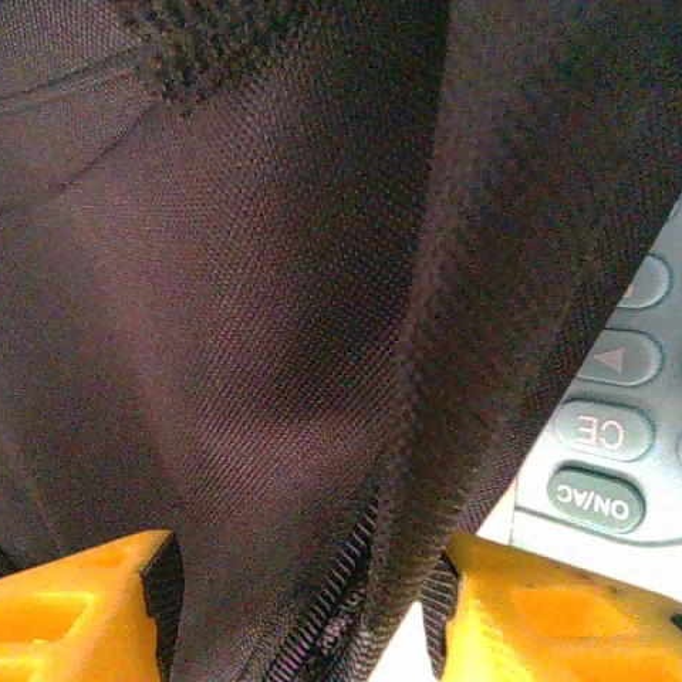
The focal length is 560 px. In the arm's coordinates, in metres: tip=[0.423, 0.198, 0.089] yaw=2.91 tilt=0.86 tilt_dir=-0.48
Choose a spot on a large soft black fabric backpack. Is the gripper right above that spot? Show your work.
Large soft black fabric backpack: pixel (256, 277)
Spot straight below the gripper: (370, 519)
Error right in the image: about -0.027 m
Error up in the image: about 0.043 m
Image right, in the arm's axes = (cos(yaw), sin(yaw)) = (cos(2.91), sin(2.91)) = (-0.973, 0.230)
Image up, in the arm's axes = (-sin(yaw), cos(yaw)) = (-0.230, -0.973)
Move = error right * image right + error up * image up = -0.027 * (-0.973, 0.230) + 0.043 * (-0.230, -0.973) = (0.016, -0.048) m
New position = tip + move = (0.423, 0.198) + (0.016, -0.048) = (0.439, 0.150) m
Length of the move = sqrt(0.016^2 + (-0.048)^2) = 0.051 m
Lined up (within 0.02 m)? 0.051 >= 0.02, so no
